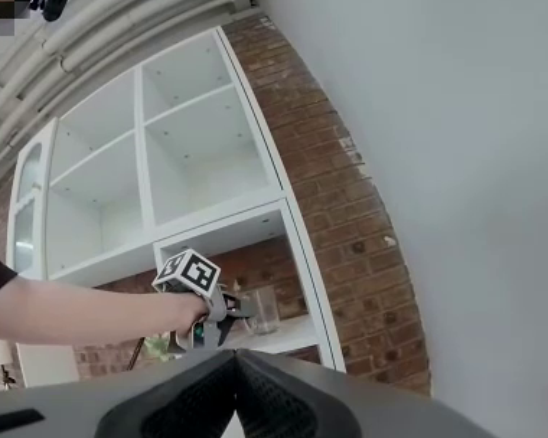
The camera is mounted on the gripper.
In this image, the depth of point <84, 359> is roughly 63 cm.
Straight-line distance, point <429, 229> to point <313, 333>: 40 cm.
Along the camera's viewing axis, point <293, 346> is 34 cm out.
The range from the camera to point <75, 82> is 93 cm.
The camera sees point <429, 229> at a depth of 51 cm.
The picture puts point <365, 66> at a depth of 54 cm.
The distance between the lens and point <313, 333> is 36 cm.
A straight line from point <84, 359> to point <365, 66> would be 153 cm long.
